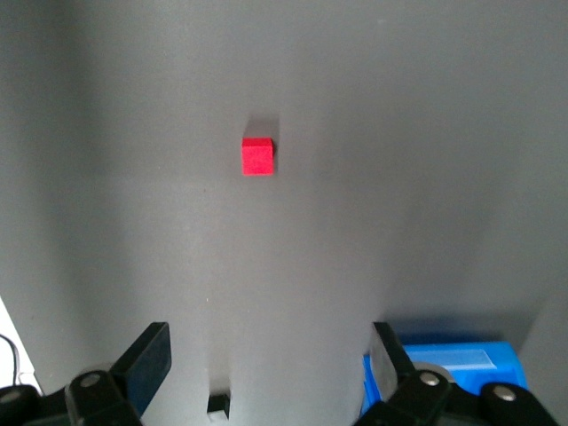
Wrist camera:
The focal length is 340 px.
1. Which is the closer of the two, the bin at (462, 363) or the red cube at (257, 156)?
The red cube
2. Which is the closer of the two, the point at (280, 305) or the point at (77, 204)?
The point at (77, 204)
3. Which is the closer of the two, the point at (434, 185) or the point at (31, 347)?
The point at (434, 185)
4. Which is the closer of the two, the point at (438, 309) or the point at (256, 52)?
The point at (256, 52)
